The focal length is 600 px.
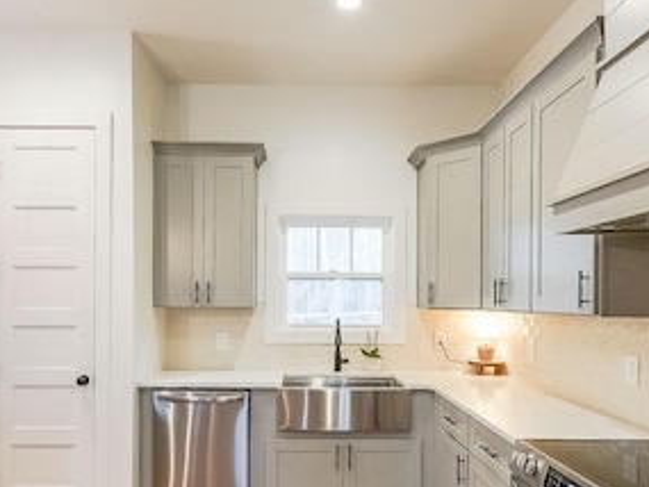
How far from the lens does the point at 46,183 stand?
366 cm

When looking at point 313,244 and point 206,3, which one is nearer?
point 206,3

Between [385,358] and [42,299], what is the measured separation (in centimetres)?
242

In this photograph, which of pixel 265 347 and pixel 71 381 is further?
pixel 265 347

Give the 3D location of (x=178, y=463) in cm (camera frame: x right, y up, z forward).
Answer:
(-93, -140, 362)

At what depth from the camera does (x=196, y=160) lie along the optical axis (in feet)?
13.8

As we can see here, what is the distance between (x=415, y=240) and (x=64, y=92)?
8.40ft

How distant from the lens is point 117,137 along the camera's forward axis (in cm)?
370

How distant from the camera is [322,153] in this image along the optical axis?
181 inches

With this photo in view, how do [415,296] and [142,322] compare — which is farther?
[415,296]

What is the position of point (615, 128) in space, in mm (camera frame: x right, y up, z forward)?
(890, 338, 1926)

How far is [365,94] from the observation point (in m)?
4.67

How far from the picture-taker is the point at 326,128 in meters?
4.62

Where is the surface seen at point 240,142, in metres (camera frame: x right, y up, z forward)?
(-0.63, 0.72, 4.52)

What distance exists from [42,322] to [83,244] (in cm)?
54

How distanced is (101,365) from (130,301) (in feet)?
1.40

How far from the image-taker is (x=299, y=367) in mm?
4391

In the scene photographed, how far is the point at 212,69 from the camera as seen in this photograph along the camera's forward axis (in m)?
4.33

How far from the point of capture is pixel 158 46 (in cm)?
398

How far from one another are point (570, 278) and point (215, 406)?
87.4 inches

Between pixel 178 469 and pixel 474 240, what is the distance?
2.36m
